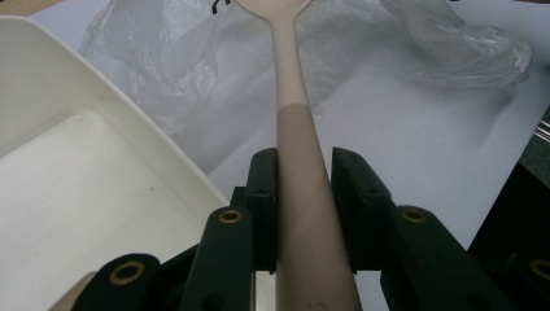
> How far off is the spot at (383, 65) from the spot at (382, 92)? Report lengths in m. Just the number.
0.039
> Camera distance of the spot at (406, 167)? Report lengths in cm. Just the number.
24.3
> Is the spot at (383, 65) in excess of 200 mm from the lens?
yes
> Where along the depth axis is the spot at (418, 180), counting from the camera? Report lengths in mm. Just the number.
238
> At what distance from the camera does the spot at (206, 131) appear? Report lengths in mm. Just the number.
259
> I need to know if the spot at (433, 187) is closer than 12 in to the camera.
yes
